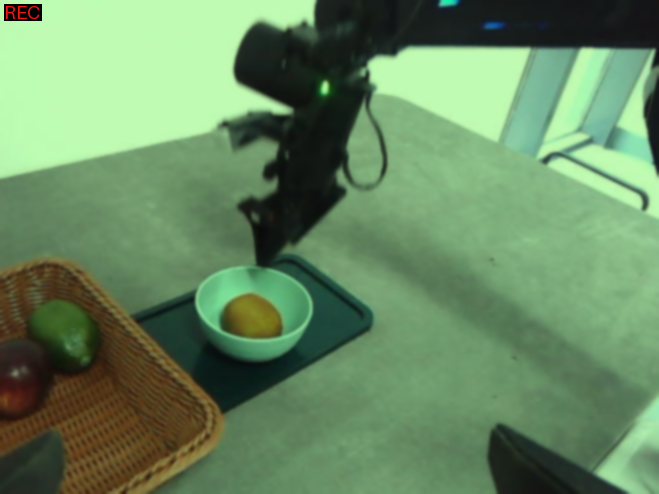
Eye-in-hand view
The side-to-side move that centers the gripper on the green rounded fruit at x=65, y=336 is 194 millimeters to the left.
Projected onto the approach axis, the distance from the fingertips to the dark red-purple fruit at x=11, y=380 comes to 319 millimeters.
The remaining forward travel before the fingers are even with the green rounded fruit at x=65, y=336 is 373 millimeters.
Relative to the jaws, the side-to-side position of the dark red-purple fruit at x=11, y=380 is 220 millimeters to the left.
